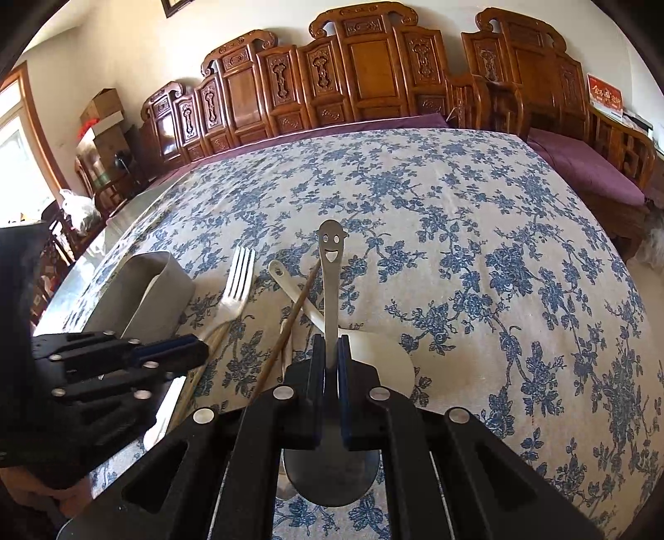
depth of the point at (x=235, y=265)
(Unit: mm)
287
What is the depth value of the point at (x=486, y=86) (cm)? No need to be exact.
42
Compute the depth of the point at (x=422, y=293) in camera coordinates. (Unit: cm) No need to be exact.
20
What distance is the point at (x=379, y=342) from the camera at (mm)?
170
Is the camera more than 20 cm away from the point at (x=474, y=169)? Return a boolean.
True
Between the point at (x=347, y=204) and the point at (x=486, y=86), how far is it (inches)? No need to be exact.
22
